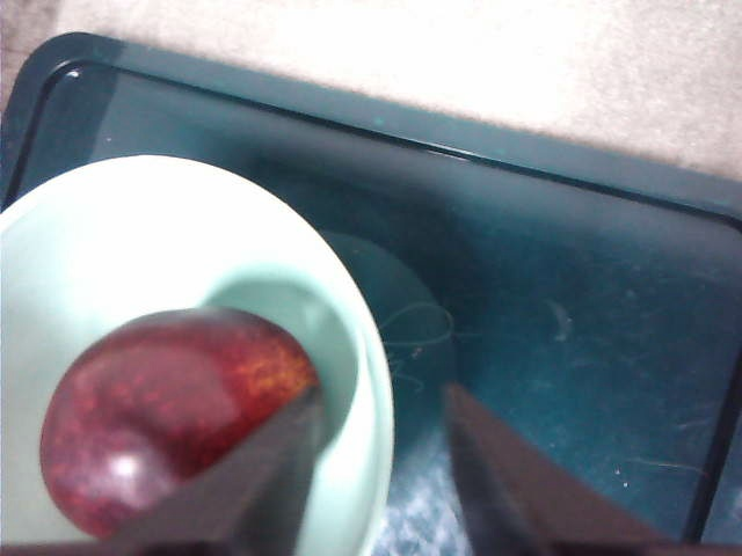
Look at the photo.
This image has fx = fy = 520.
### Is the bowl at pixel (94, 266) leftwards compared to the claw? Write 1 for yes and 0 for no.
1

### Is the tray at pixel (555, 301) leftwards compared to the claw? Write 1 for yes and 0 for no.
0

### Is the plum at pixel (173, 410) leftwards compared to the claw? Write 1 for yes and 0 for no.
1

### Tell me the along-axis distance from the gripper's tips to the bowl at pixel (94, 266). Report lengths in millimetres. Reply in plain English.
For the fingertips to be even with the bowl at pixel (94, 266), the arm must advance 32 mm.

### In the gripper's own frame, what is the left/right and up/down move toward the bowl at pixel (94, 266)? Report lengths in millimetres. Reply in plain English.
In the gripper frame, pointing the fingers straight at the bowl at pixel (94, 266) calls for a shift of 79 mm to the left and 22 mm up.

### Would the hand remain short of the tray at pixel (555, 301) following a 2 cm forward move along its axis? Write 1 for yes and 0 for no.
1

